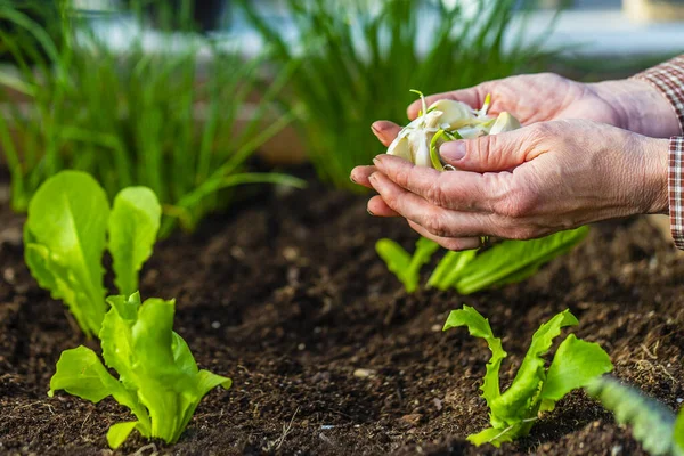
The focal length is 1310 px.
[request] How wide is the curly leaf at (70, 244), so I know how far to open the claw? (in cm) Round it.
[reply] About 5 cm across.
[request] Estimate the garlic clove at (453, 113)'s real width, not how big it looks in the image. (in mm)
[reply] Approximately 15 mm.
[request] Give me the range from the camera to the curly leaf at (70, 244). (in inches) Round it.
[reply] Estimated at 31 in.
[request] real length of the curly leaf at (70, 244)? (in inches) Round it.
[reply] Estimated 4 in.
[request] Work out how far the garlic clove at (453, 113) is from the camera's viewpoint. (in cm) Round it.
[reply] Somewhere near 74 cm.
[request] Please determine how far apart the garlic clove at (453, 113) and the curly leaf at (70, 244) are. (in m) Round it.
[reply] They're about 0.25 m apart.
